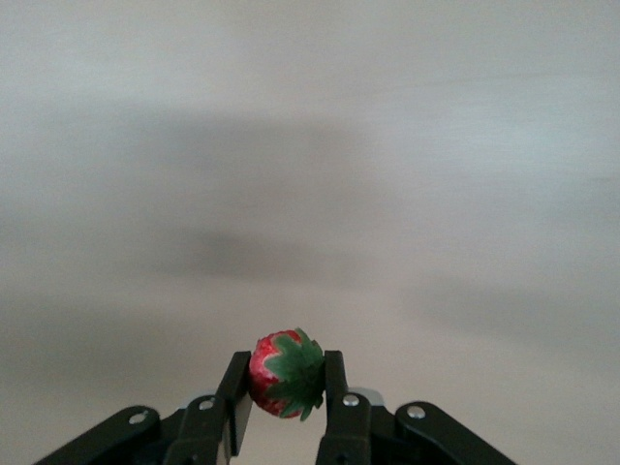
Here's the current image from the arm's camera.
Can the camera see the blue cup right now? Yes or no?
No
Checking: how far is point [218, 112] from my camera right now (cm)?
Around 26.8 centimetres
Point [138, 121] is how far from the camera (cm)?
Around 27.5 centimetres
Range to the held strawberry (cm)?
Around 13.6 centimetres
